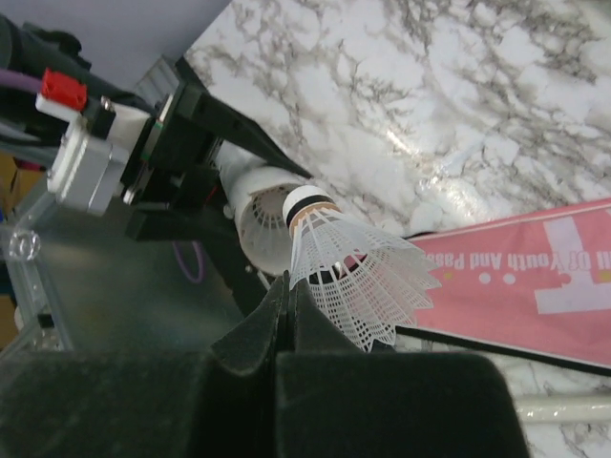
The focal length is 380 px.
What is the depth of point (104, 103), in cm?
19.9
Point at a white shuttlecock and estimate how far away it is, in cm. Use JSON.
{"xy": [368, 277], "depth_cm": 18.2}
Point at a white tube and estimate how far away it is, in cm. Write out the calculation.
Pixel: (536, 409)
Endpoints: (563, 396), (563, 421)
Apparent size = 421 - 396 = 25 px
Real size: about 2.4 cm
Depth = focal length * real size / apparent size = 380 * 2.4 / 25 = 36.5 cm
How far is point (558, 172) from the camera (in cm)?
42.8
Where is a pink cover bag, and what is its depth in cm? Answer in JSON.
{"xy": [525, 279], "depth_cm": 39.5}
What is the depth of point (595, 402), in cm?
36.6
